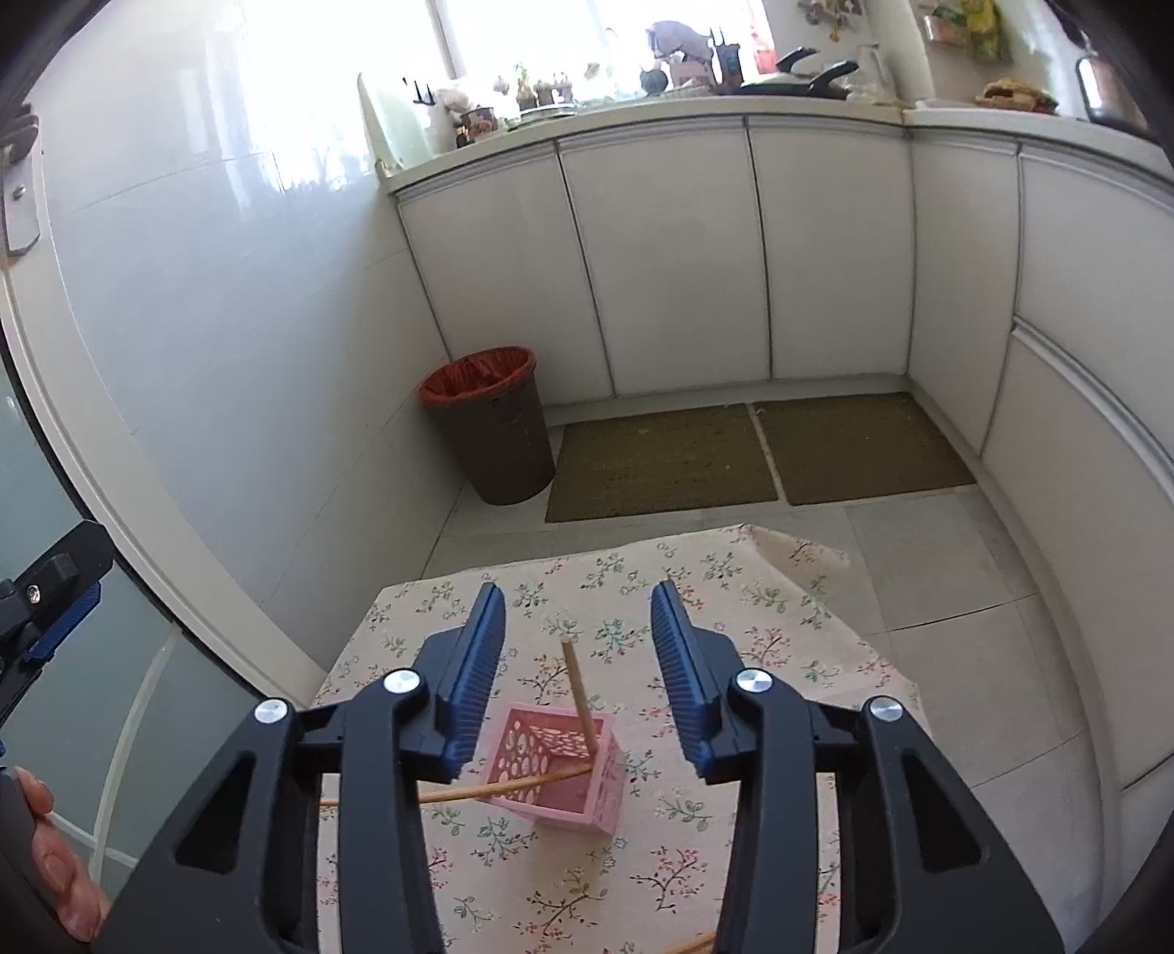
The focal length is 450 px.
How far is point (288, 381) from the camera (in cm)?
59.2
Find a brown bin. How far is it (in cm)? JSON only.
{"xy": [492, 426], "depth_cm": 90.4}
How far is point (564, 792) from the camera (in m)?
0.301
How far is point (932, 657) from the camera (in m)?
0.510
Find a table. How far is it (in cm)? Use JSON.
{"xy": [700, 844], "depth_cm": 24.9}
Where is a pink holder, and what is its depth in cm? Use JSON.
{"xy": [569, 787], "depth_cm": 30.2}
